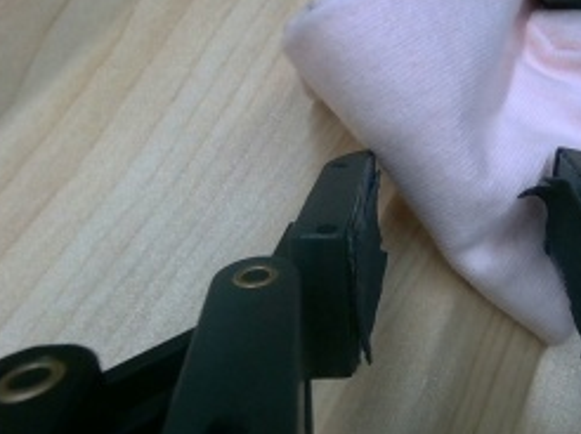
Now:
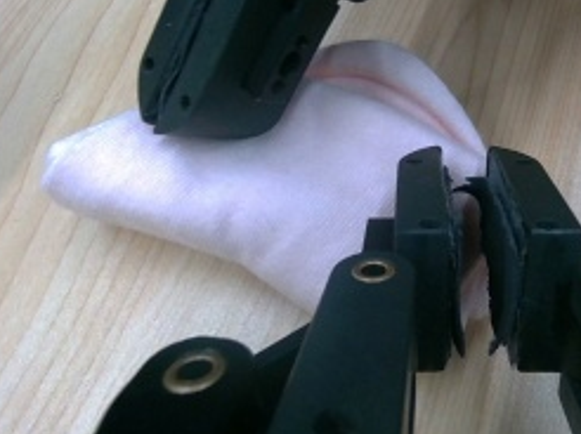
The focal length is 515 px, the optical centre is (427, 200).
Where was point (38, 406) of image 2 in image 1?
[133, 257]
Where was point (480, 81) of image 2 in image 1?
out of view
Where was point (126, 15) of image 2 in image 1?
out of view
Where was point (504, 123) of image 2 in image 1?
out of view
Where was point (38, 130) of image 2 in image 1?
out of view
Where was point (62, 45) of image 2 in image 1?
out of view
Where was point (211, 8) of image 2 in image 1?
out of view
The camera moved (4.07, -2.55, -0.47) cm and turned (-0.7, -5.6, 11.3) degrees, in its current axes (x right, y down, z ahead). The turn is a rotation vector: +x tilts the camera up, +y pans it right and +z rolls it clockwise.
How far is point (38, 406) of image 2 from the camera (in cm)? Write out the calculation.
Match in image 1: (133, 257)
Lens distortion: small
Without the rotation = (133, 257) rotated by (0.7, 5.6, -11.3) degrees = (212, 297)
Shift in x = 212 - 38 = 174 px
Pixels from centre = 212 - 427 = -215 px
Depth = (focal length * move right - pixels from centre * move ahead) / shift = (515 * 4.07 - (-215) * (-0.47)) / 174 = (2096.05 - 101.05) / 174 = 1995 / 174 = 11.5 cm
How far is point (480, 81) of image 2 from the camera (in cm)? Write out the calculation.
Match in image 1: out of view, so can't triangulate
Estimated depth ~ 14.7 cm
